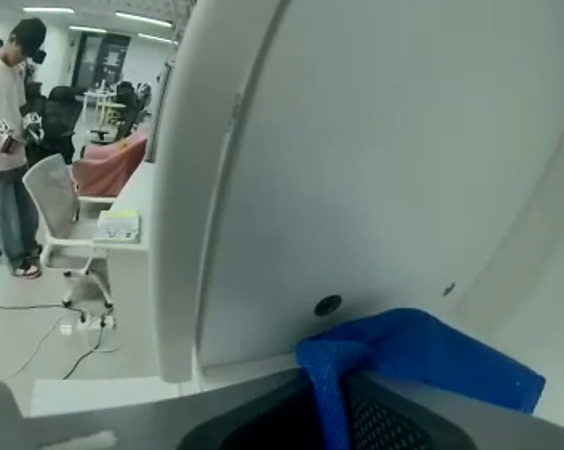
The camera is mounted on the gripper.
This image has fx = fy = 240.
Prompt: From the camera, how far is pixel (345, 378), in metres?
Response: 0.084 m or so.

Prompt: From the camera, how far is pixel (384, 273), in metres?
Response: 0.119 m or so.

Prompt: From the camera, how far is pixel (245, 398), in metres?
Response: 0.070 m or so.

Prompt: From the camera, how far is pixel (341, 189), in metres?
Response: 0.085 m or so.

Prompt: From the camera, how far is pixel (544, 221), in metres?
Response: 0.132 m or so.

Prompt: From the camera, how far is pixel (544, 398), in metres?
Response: 0.097 m or so.

